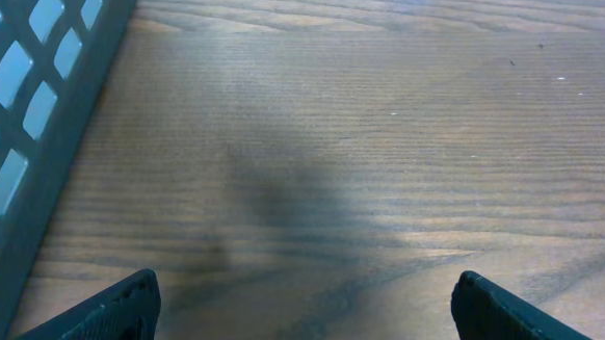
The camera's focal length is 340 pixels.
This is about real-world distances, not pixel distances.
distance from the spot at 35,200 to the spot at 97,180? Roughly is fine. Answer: My estimate is 4 centimetres.
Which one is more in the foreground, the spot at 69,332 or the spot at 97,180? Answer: The spot at 69,332 is closer.
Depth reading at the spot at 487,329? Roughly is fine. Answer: Close to 8 centimetres.
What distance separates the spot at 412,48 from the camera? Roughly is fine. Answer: Its depth is about 26 centimetres.
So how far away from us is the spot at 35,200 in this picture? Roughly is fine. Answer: I'd estimate 16 centimetres.
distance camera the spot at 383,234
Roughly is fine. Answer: Somewhere near 19 centimetres.
